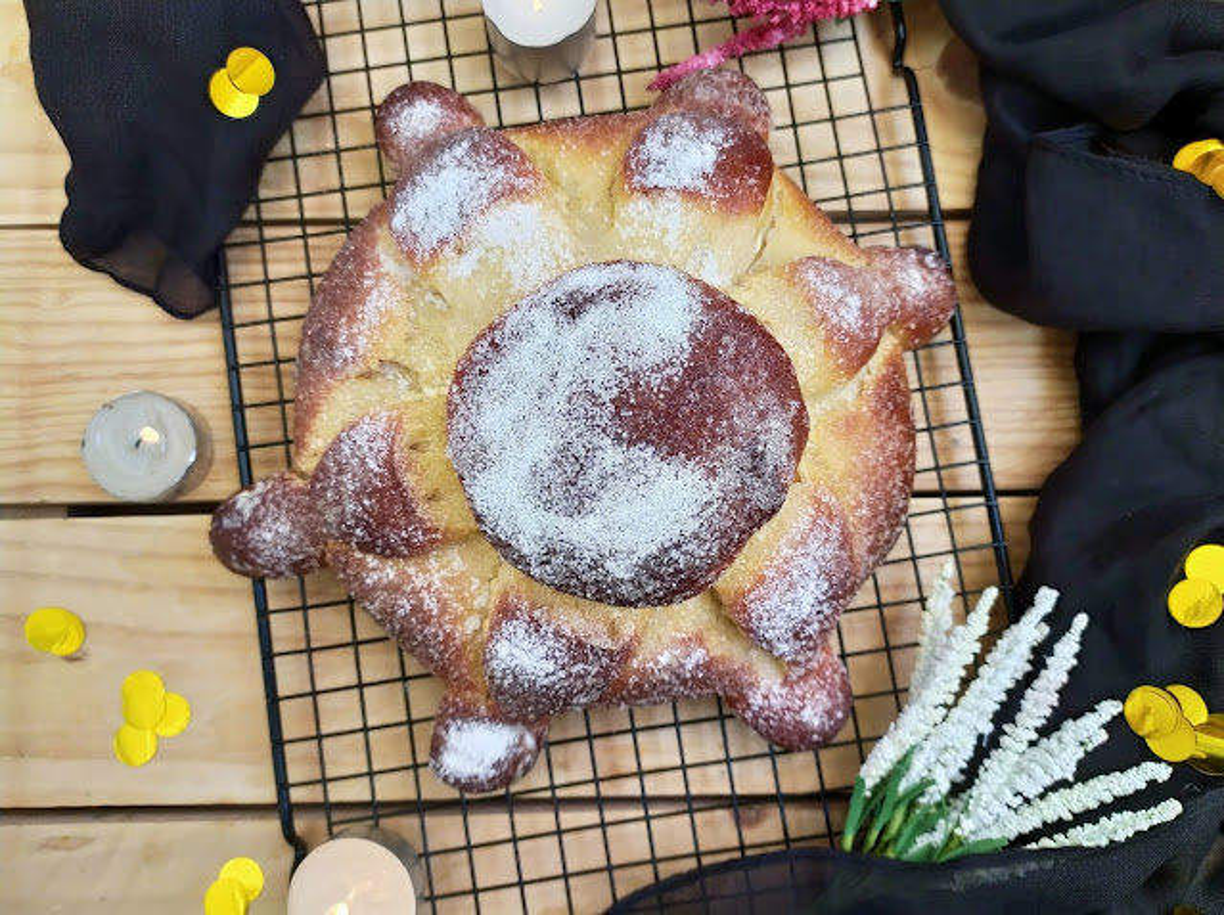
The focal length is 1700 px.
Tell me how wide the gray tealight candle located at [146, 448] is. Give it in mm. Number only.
38
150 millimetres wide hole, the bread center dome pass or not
yes
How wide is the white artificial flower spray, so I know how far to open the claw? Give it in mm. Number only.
89
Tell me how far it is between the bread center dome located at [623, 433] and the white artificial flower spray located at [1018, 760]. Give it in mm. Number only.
178
